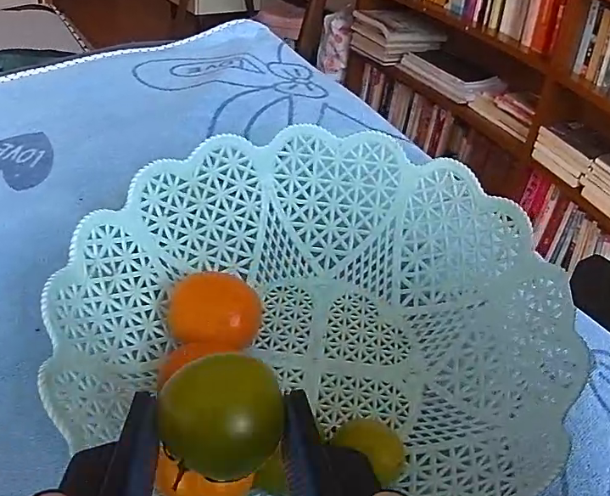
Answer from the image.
Query: From this vantage point, how far off is the point at (214, 411)?
A) 10.6 cm
B) 6.2 cm
C) 3.6 cm
Result: A
Query: How far does the camera sit from the point at (478, 22)?
A) 141.8 cm
B) 300.2 cm
Result: A
Query: The point at (28, 211) — depth?
A) 28.5 cm
B) 15.9 cm
C) 8.9 cm
Result: A
Query: Need to know how much deeper the point at (504, 40) is than the point at (271, 200).
A) 154.5 cm
B) 105.8 cm
Result: B
Query: Tell me the distance from the viewpoint to the point at (162, 287).
A) 23.8 cm
B) 11.8 cm
Result: A
Query: What's the z-distance of the point at (305, 442) from the camera?
A) 20.9 cm
B) 9.9 cm
C) 4.7 cm
Result: B
Query: What's the 3D distance the point at (28, 211) to the point at (271, 200)?
A) 10.3 cm
B) 15.0 cm
Result: B
